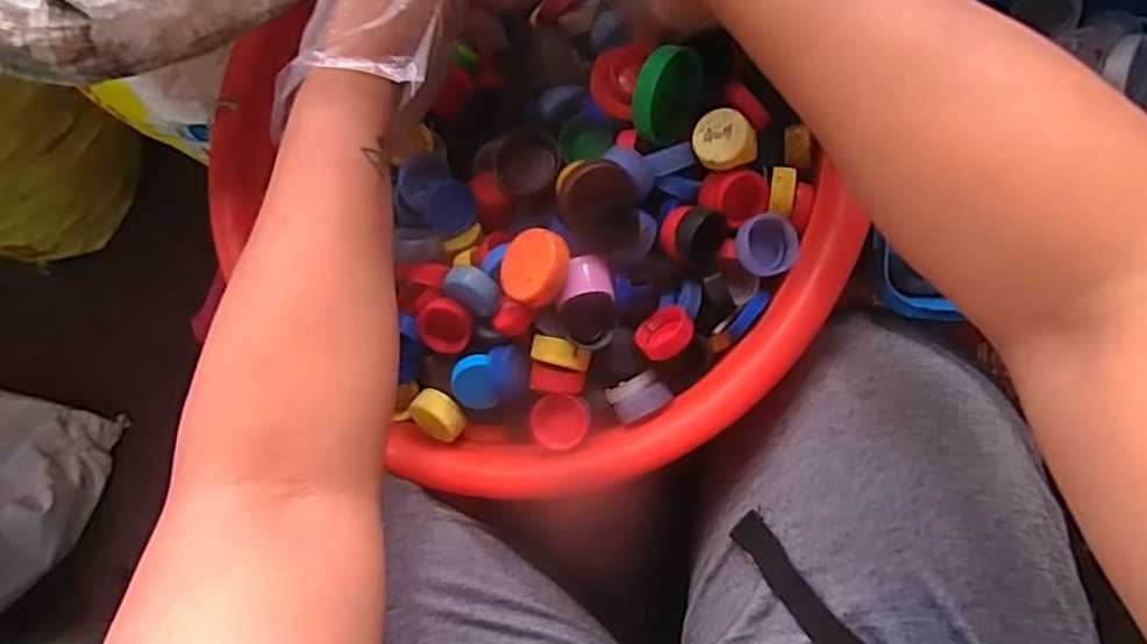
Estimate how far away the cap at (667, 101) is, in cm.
35.1
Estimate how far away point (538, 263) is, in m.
0.34
